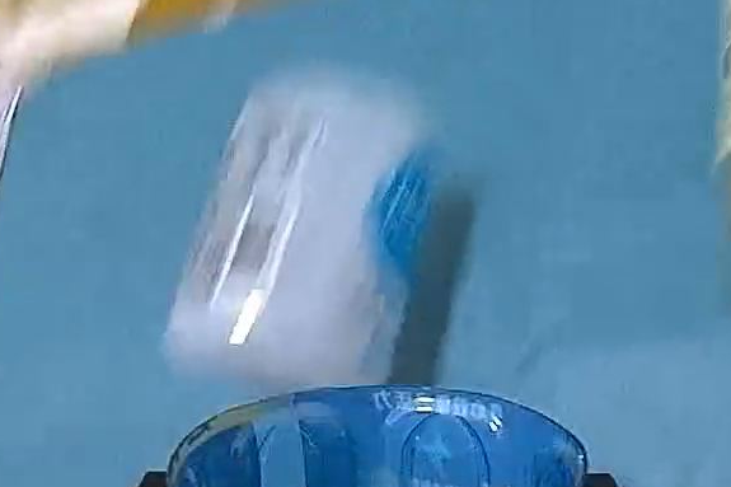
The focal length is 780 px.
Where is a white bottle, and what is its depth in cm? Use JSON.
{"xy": [295, 285], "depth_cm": 18.7}
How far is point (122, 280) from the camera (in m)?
0.282
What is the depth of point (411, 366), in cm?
22.8
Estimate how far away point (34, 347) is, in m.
0.286
